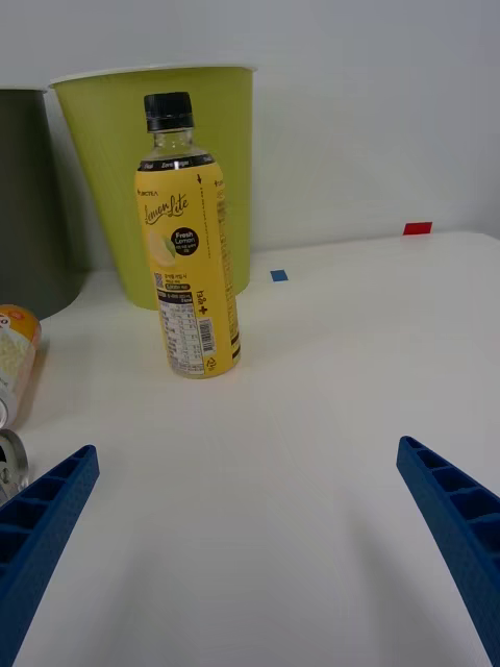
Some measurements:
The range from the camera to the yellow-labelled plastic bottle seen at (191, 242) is 27.9 cm.
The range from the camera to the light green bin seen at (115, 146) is 36.4 cm.
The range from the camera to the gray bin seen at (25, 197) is 40.9 cm.
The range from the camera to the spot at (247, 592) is 18.9 cm.
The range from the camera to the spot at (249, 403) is 30.9 cm.
